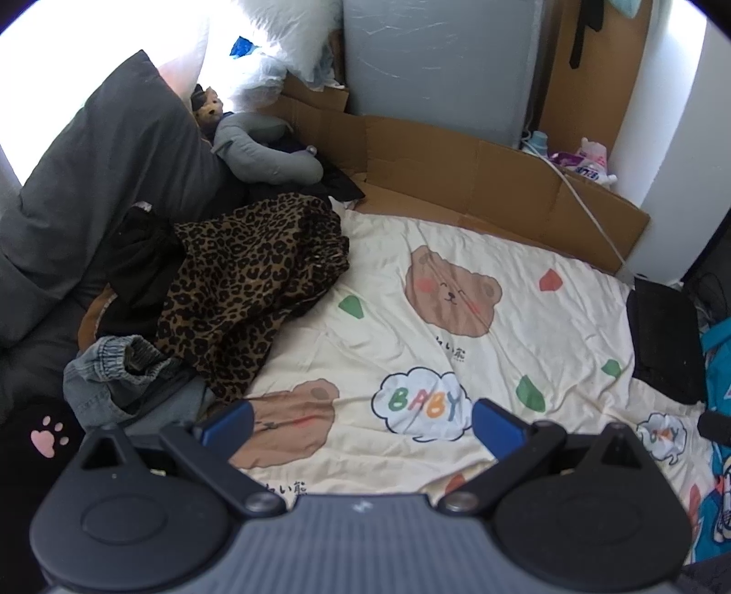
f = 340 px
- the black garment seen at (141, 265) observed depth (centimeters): 34.1
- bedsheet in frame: Yes
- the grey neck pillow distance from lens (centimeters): 48.1
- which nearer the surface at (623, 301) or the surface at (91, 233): surface at (91, 233)
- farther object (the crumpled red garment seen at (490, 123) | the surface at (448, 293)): Not found
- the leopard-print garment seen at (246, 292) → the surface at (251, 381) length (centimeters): 11.2
